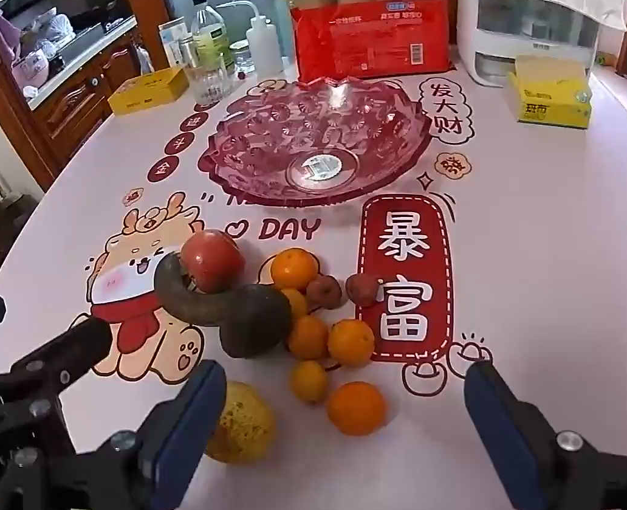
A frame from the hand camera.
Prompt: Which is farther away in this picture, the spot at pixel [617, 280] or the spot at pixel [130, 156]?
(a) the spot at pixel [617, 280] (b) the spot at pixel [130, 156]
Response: b

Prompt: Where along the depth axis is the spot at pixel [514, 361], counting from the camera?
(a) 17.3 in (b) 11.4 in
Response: b

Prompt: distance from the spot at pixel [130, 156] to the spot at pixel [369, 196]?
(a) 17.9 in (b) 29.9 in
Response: a

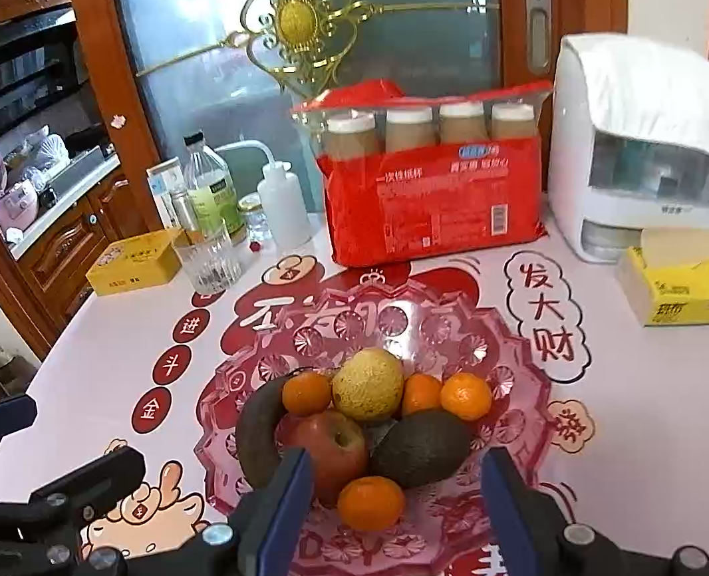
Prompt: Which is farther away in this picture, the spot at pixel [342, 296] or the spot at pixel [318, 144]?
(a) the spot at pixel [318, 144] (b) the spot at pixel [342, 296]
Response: a

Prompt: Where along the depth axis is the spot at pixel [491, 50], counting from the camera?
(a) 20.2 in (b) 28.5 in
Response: a

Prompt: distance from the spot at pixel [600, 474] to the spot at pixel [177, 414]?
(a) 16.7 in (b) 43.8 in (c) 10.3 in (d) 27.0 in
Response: a

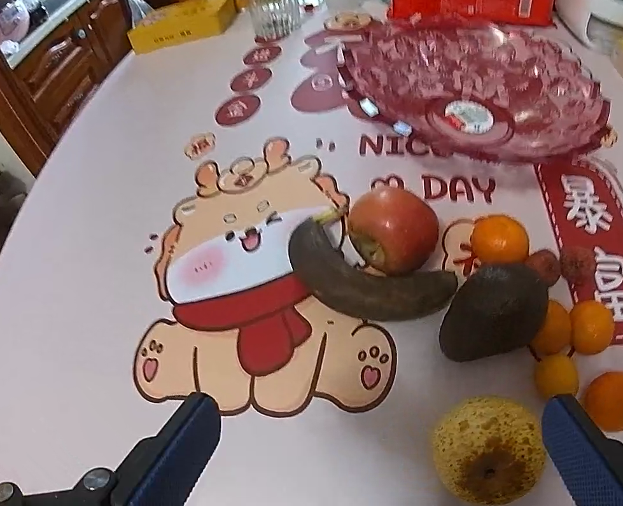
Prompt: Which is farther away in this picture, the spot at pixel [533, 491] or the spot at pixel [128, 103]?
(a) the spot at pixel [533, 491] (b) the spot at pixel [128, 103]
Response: b

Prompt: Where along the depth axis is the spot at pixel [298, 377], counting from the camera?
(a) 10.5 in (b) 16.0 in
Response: a

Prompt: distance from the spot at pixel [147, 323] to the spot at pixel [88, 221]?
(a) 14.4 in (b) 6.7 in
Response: b

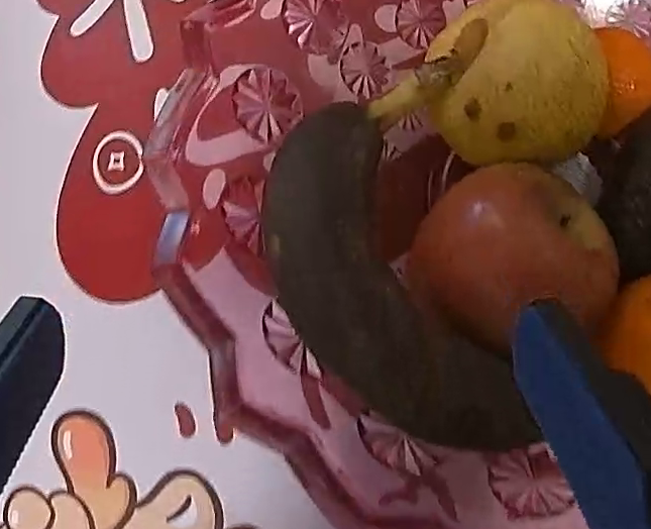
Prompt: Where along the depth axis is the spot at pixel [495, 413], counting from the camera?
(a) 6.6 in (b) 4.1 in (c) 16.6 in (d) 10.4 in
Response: a

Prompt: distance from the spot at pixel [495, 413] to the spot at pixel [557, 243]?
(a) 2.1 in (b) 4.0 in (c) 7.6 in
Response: a

